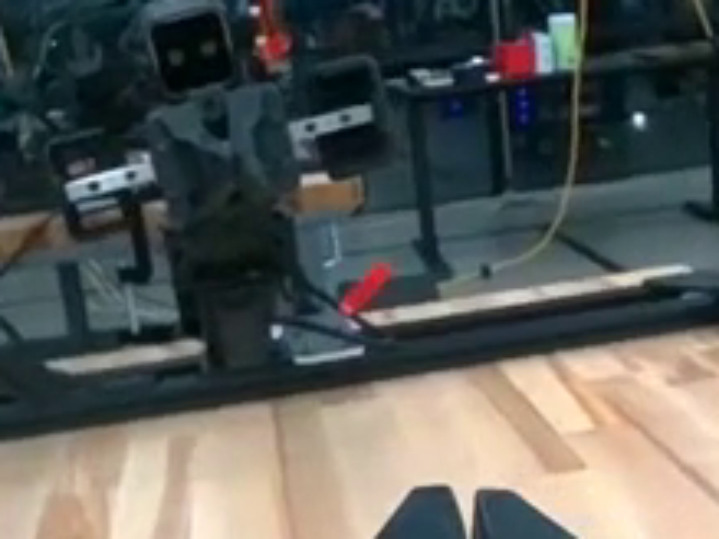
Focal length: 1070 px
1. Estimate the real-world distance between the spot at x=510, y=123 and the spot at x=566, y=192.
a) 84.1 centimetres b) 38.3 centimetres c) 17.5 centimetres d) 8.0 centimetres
b
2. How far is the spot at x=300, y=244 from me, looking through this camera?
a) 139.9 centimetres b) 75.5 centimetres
b
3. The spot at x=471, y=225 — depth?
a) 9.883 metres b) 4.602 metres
b
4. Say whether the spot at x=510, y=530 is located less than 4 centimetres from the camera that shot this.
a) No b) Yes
a
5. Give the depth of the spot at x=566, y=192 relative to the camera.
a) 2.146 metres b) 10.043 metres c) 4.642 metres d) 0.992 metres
c
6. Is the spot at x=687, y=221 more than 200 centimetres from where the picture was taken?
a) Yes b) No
a
